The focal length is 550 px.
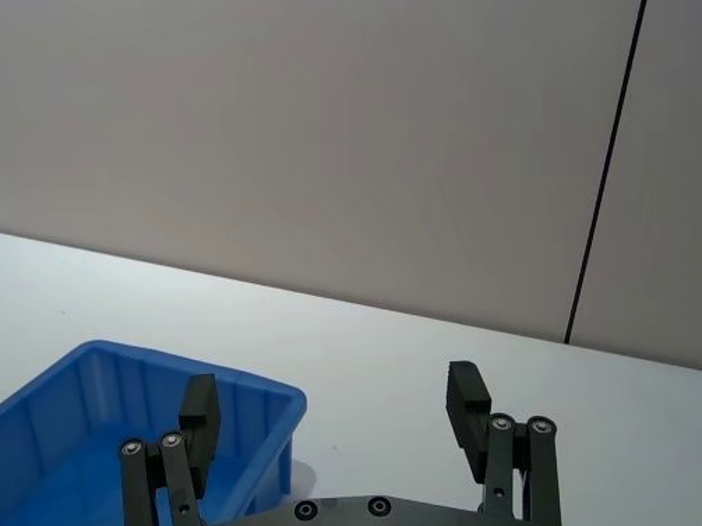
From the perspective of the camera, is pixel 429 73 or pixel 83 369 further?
pixel 429 73

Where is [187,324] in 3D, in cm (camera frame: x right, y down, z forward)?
(-16.7, 6.3, 55.5)

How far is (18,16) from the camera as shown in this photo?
597mm

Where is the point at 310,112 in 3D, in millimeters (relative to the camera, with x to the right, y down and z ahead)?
(-42, -156, 560)

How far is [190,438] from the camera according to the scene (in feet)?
0.46

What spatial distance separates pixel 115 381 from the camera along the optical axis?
0.39 m

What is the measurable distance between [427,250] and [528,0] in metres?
0.25

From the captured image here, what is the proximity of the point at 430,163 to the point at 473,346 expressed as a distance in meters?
0.19

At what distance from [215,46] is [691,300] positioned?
542mm

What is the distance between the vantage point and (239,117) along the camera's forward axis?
58.3cm

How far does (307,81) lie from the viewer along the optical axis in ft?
1.81

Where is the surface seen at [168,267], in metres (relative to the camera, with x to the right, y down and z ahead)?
(-0.228, 0.005, 0.673)

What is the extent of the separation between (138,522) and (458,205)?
0.48 m

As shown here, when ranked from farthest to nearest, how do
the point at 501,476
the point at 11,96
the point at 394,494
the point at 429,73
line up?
1. the point at 11,96
2. the point at 429,73
3. the point at 394,494
4. the point at 501,476

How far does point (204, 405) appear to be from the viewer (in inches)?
5.82

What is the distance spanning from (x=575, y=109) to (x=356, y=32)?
21.8 cm

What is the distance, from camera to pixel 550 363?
1.774ft

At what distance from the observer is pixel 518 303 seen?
0.59 meters

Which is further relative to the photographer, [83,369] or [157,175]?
[157,175]

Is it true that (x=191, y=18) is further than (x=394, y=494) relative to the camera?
Yes

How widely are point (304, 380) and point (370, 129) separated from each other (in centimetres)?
25.5

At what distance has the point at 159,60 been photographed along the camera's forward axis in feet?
1.91

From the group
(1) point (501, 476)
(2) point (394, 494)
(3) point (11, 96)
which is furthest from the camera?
(3) point (11, 96)
